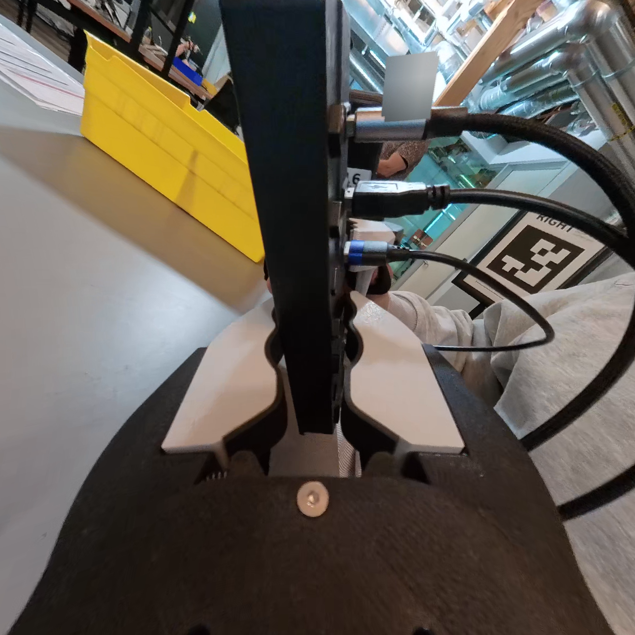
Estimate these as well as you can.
whats closer to the camera the spot at pixel (592, 442) or the spot at pixel (39, 21)
A. the spot at pixel (39, 21)
B. the spot at pixel (592, 442)
Answer: B
whats closer to the camera the spot at pixel (30, 166) or the spot at pixel (65, 3)
A. the spot at pixel (30, 166)
B. the spot at pixel (65, 3)
Answer: A
In this picture, how far from the camera is the spot at pixel (556, 607)?
A. 1.0 in
B. 1.5 in
C. 2.5 in
D. 0.6 in
Answer: B
What's the camera's distance to the spot at pixel (421, 42)?
A. 1003.1 in
B. 259.3 in
C. 510.0 in
D. 131.9 in
Answer: D
The spot at pixel (216, 400) — depth?
A. 4.5 in
B. 1.9 in
C. 2.9 in
D. 1.2 in
Answer: C
What's the length of the vector from the spot at pixel (556, 607) to the spot at pixel (216, 400)?
A. 5.6 in
B. 2.9 in
C. 1.5 in
Answer: B
What's the straight distance from the spot at pixel (592, 442) over to the spot at pixel (39, 21)?
A. 418.0 in
B. 220.1 in
Answer: B
